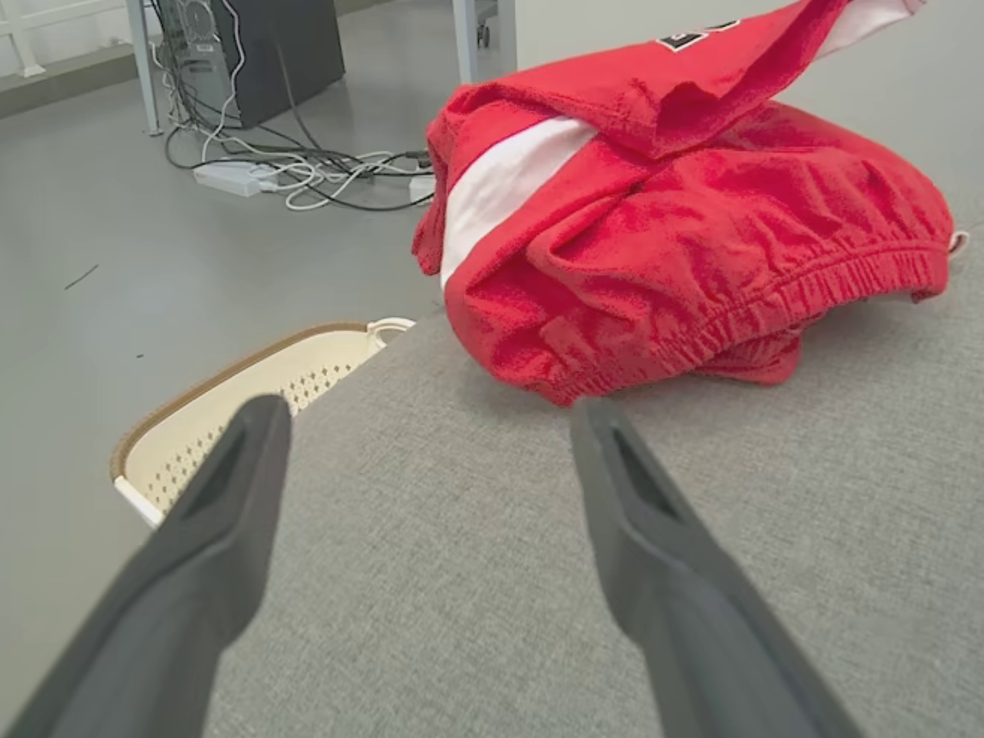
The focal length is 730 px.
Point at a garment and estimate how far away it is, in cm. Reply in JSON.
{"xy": [692, 240], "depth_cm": 24.1}
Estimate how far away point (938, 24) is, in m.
0.63
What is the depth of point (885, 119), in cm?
68.9
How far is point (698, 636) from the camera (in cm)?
7.0
